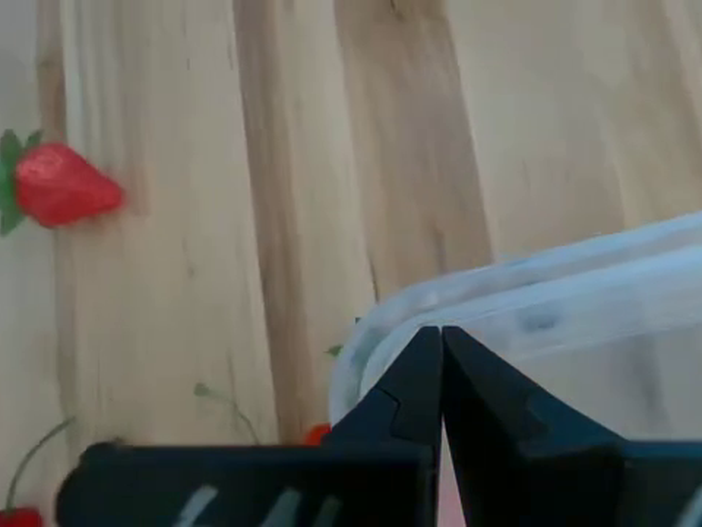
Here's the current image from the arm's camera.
From the current fingertip position, the strawberry at <44, 185> is reached by moving 14.3 centimeters to the left, 2.2 centimeters up and 8.1 centimeters forward.
